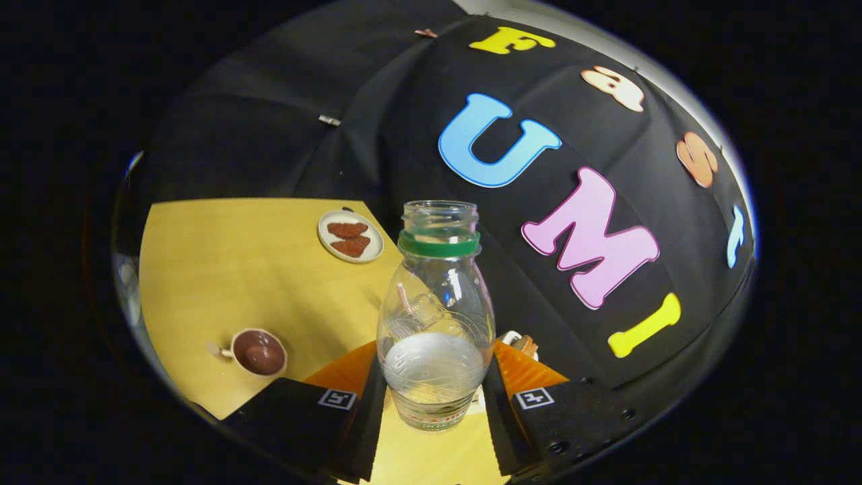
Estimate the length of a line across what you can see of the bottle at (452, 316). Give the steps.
Real size ≈ 5.3 cm
Opposite edges: (380, 313), (493, 318)
Size in the image = √((493 - 380)² + (318 - 313)²) = 113 px
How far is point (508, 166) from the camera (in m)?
0.518
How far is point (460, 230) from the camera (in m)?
0.088
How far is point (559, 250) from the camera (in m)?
0.494
